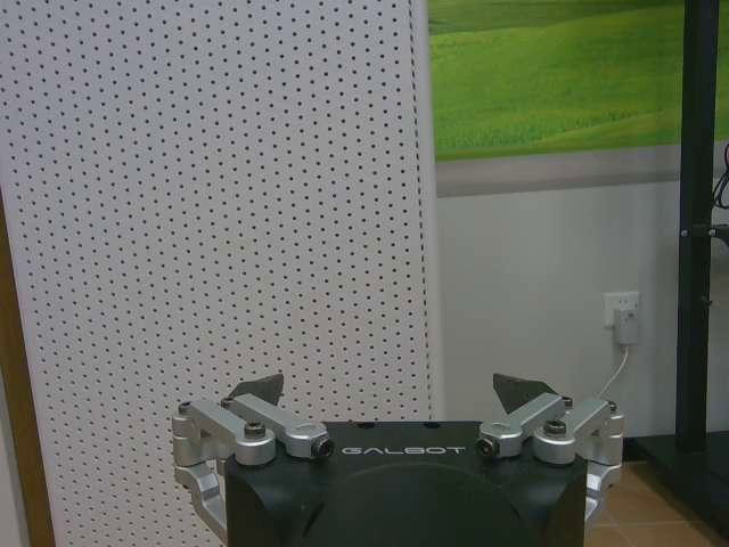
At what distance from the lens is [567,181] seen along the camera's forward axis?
3.453 ft

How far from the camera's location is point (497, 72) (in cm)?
102.5

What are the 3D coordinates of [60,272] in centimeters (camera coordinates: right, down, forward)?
(-39.1, -1.0, 57.1)

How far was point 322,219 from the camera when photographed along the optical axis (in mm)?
558

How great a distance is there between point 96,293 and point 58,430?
0.20 m

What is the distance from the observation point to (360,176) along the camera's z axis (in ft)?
1.81

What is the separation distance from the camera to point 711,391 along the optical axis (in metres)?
1.10

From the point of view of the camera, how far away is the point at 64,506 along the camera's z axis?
613mm

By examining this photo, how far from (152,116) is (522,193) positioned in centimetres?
81.5

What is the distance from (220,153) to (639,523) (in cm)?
104.3

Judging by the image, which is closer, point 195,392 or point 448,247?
point 195,392

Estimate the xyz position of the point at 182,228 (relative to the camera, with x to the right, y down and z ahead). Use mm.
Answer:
(-230, -65, 561)

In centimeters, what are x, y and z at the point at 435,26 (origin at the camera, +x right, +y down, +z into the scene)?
(15.7, -57.5, 101.0)

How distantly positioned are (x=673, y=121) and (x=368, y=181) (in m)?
0.89

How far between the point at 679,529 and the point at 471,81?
1.03 metres

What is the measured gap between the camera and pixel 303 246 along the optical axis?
562mm

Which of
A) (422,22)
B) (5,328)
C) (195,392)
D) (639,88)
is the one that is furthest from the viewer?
(639,88)

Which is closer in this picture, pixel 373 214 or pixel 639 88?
pixel 373 214

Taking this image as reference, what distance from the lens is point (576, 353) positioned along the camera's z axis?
43.44 inches

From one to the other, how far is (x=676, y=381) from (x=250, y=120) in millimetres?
1043

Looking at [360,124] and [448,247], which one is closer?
[360,124]

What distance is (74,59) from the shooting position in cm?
53.5

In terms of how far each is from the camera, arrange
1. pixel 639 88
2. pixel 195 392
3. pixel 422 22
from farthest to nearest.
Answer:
pixel 639 88 > pixel 195 392 > pixel 422 22
